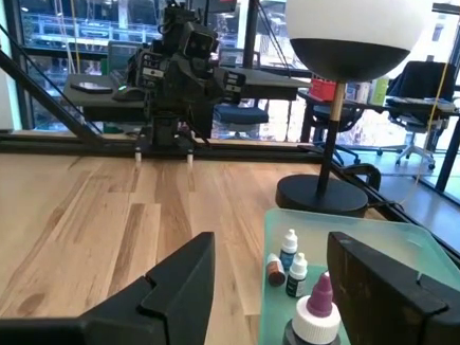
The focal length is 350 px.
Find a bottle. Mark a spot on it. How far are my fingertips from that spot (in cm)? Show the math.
Where the fingertips would meet: at (276, 245), depth ≈ 10.9 cm
Bottle: at (298, 268), depth ≈ 35.2 cm
Forward = object depth - fingertip depth = 35.2 - 10.9 = 24.3 cm
Right of the fingertips ≈ 4.7 cm
Down from the fingertips ≈ 6.5 cm
Distance = √(forward² + right² + down²) = √(24.3² + 4.7² + 6.5²) = 25.6 cm
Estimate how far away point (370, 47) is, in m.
0.427
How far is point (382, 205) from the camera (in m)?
0.568
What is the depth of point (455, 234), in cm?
245.3
